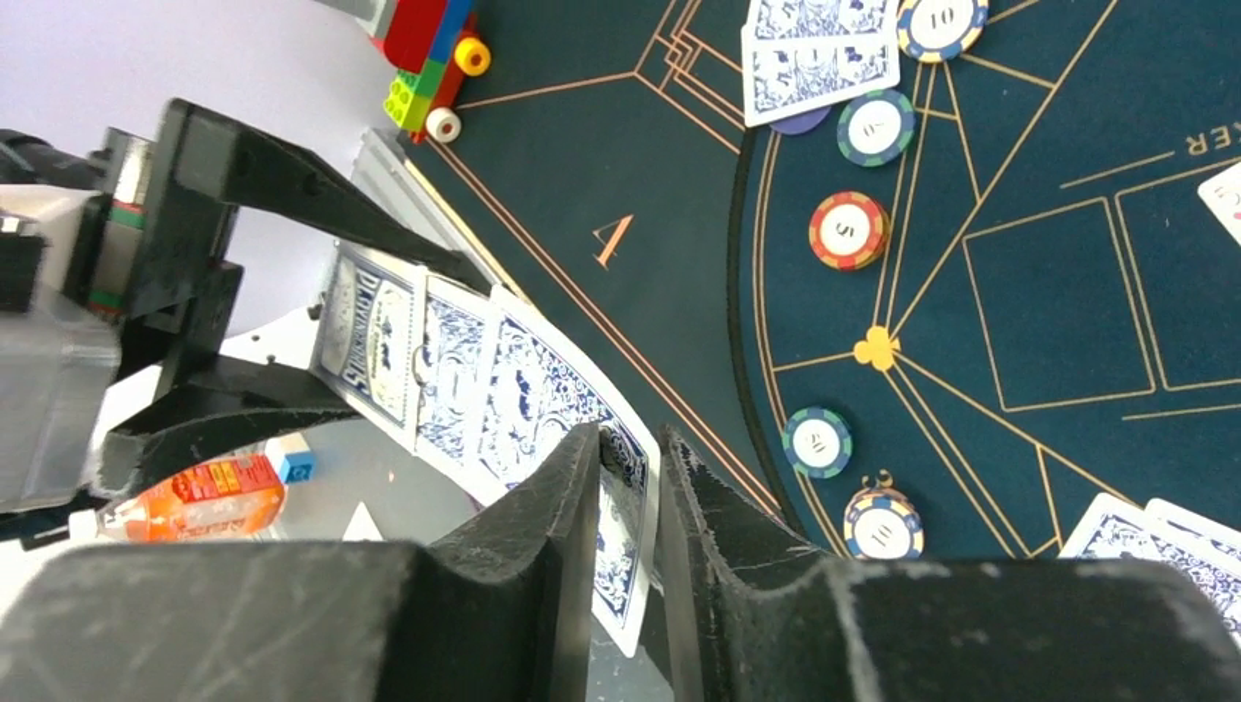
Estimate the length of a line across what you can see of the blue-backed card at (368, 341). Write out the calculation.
Physical span ≈ 6.3 cm
Opposite edges: (361, 414), (378, 252)
Span in pixels = sqrt((378 - 361)^2 + (414 - 252)^2) = 163 px
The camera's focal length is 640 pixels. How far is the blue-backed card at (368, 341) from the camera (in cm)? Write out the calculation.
Depth = focal length * physical span / span in pixels = 640 * 6.3 / 163 = 24.7 cm
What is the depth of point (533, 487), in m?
0.100
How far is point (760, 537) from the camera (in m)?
0.082
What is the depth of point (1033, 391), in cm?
30.2
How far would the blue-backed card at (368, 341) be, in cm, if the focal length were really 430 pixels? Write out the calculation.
Depth = focal length * physical span / span in pixels = 430 * 6.3 / 163 = 16.6 cm
